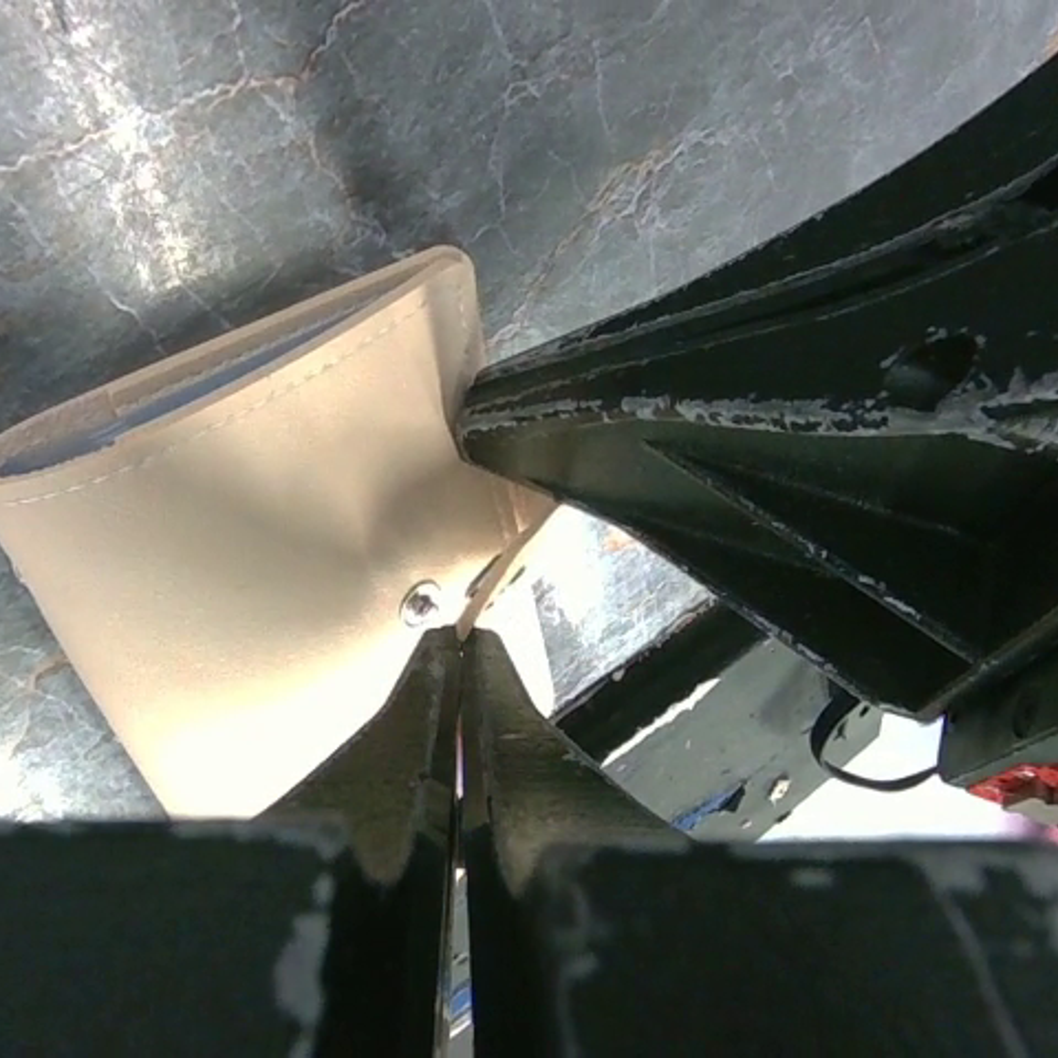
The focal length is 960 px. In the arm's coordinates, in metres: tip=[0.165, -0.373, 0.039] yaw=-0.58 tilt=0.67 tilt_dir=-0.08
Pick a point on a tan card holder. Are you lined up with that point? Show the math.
Tan card holder: pixel (228, 505)
Where the gripper would land, going straight down: (418, 610)
Gap right in the picture: about -0.028 m
Gap up in the picture: about 0.030 m
Picture right, in the arm's axes = (cos(yaw), sin(yaw)) = (cos(-0.58), sin(-0.58)) = (0.836, -0.548)
Picture up, in the arm's axes = (-sin(yaw), cos(yaw)) = (0.548, 0.836)
Move = gap right * picture right + gap up * picture up = -0.028 * (0.836, -0.548) + 0.030 * (0.548, 0.836) = (-0.007, 0.040) m
Goal = tip + move = (0.165, -0.373) + (-0.007, 0.040) = (0.158, -0.333) m
Distance to move = sqrt((-0.007)^2 + 0.040^2) = 0.041 m
Lined up (within 0.02 m)? 0.041 >= 0.02, so no
